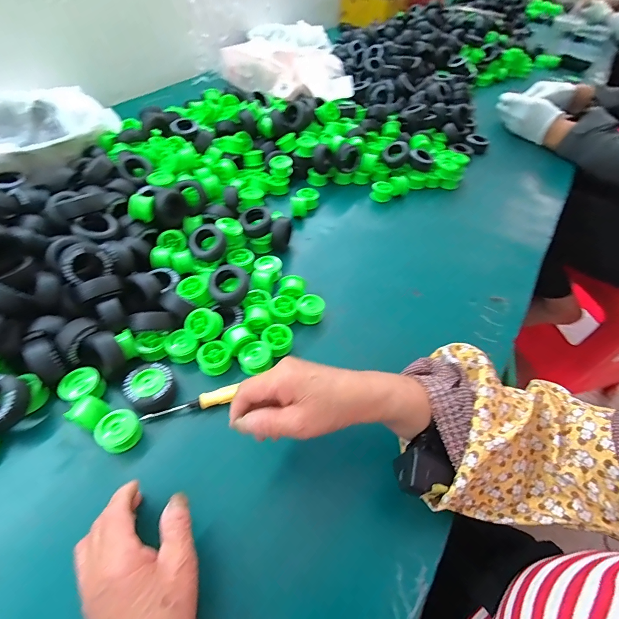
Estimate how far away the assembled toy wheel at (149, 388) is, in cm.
36.4
